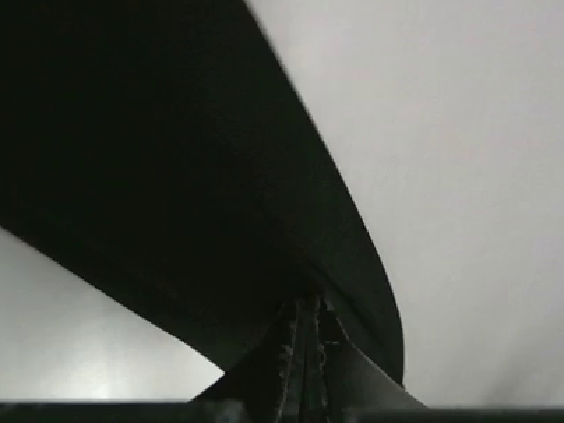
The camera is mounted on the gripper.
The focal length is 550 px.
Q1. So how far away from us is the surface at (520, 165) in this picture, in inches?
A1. Roughly 6.3 inches.

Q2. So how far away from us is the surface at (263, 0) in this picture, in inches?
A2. Roughly 4.1 inches.

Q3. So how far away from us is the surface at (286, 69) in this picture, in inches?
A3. Roughly 4.5 inches.

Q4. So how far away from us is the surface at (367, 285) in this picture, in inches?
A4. Roughly 6.3 inches.

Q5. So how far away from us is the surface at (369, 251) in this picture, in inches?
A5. Roughly 6.1 inches.

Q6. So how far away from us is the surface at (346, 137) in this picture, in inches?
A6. Roughly 5.1 inches.

